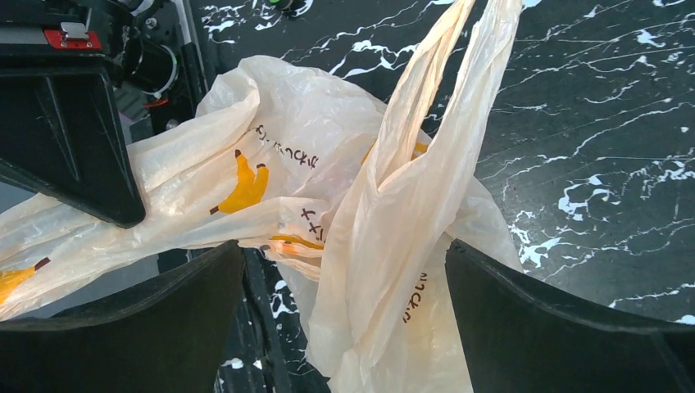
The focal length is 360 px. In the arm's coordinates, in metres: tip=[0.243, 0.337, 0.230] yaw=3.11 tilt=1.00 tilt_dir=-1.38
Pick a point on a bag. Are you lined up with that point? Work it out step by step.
Bag: pixel (254, 176)
Where the gripper would land if lowered straight down: (358, 243)
Gap right in the image ≈ -0.083 m
Gap up in the image ≈ 0.043 m
Image right, in the arm's axes = (cos(yaw), sin(yaw)) = (cos(3.11), sin(3.11)) = (-1.000, 0.032)
Image up, in the arm's axes = (-sin(yaw), cos(yaw)) = (-0.032, -1.000)
Move = gap right × image right + gap up × image up = -0.083 × (-1.000, 0.032) + 0.043 × (-0.032, -1.000) = (0.082, -0.046) m
Target = tip + move = (0.243, 0.337) + (0.082, -0.046) = (0.325, 0.291) m
Distance to move = √(0.082² + (-0.046)²) = 0.094 m
Lined up (within 0.02 m)? 0.094 ≥ 0.02, so no
